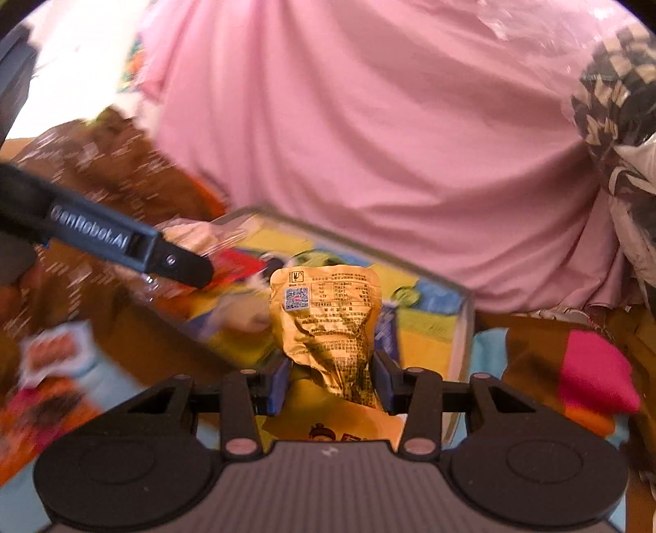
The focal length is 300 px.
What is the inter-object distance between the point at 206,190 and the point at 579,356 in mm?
500

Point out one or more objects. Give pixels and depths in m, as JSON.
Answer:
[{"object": "crinkled gold foil snack packet", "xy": [328, 323], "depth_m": 0.138}]

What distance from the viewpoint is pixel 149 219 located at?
33.1cm

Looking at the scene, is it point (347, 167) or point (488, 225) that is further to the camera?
point (347, 167)

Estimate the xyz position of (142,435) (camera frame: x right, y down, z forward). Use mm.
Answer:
(-42, 34, 52)

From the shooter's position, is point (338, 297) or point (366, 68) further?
point (366, 68)

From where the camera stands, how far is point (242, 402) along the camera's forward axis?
2.92 inches

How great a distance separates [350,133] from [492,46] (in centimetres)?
27.9

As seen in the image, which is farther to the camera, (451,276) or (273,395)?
(451,276)

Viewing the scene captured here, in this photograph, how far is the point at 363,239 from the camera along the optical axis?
0.423 metres

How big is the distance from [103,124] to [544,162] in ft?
2.289

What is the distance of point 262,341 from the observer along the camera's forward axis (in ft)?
0.758

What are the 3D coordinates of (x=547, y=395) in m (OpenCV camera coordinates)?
(0.185, 0.095, 0.198)

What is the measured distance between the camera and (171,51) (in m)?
0.422

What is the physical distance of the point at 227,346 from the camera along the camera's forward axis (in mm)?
225

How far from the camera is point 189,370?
0.784 ft

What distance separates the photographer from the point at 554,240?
14.08 inches

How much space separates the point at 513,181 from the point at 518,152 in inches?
1.93
